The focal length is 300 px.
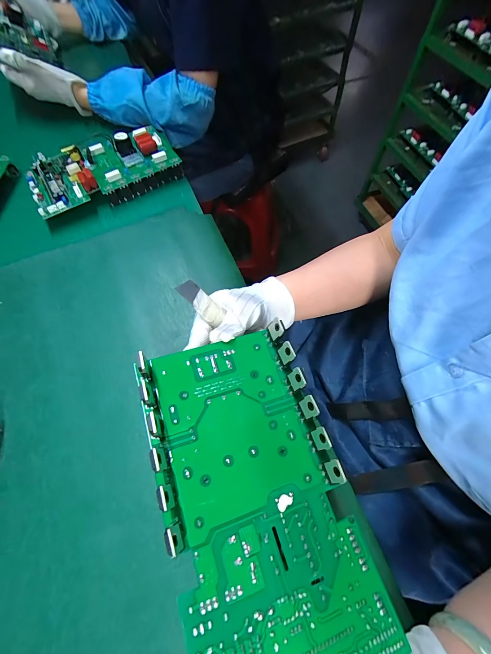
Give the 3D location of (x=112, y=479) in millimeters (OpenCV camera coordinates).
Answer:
(-134, 154, 298)

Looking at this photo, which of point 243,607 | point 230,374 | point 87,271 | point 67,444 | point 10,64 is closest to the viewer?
point 243,607

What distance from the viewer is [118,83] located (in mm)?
517

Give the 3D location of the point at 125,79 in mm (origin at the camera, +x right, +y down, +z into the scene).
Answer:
(-210, -432, 517)

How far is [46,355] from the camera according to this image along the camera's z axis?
0.356 meters

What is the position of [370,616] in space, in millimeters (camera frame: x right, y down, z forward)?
(79, 182, 186)

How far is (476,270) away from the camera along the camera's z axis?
24.8 cm

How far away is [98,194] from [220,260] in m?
0.223

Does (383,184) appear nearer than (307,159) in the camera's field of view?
Yes

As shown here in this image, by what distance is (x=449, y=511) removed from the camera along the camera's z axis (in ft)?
1.088

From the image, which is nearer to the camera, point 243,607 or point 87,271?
point 243,607

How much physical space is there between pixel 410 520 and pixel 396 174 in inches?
47.18

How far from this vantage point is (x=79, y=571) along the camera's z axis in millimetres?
262

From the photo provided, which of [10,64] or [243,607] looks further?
[10,64]

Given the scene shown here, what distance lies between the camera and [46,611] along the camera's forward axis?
0.250 m

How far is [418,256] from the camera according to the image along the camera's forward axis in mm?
303

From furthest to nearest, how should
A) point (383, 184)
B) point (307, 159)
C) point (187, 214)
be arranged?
point (307, 159)
point (383, 184)
point (187, 214)

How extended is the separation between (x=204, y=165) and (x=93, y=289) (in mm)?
483

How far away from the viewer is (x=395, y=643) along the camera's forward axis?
0.592ft

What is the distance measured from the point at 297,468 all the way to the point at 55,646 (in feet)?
0.806

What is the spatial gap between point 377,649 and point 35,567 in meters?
0.280

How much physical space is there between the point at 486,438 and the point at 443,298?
4.80 inches

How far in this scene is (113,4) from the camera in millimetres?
683
